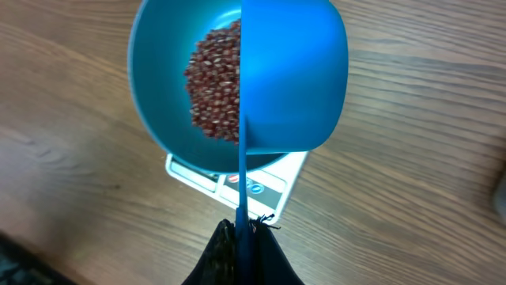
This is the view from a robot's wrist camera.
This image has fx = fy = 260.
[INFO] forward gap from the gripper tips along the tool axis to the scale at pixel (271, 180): 16 centimetres
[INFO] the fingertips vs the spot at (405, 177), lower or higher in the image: Lower
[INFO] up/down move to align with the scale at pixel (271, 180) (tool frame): 8 centimetres down
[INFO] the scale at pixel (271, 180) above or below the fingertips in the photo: Above
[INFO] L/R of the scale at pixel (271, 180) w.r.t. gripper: Right
